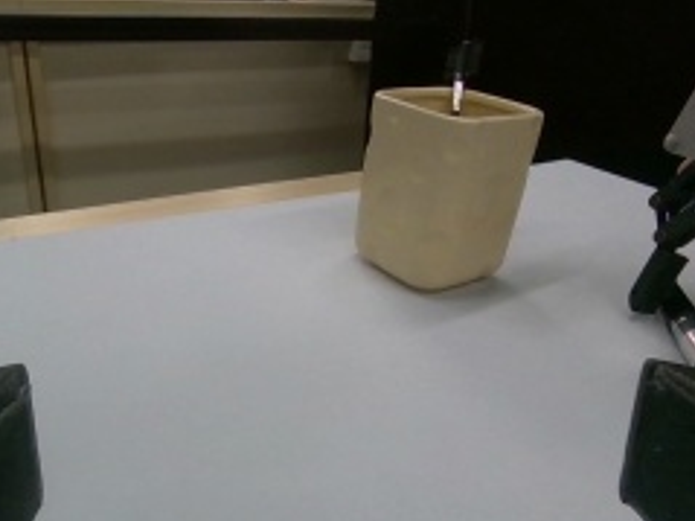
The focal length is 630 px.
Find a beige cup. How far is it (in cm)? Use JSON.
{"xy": [443, 184], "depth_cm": 35.8}
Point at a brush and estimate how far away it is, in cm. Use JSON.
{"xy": [693, 341], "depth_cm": 34.4}
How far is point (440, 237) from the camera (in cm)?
37.5
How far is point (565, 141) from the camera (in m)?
1.054
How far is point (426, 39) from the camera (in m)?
1.313
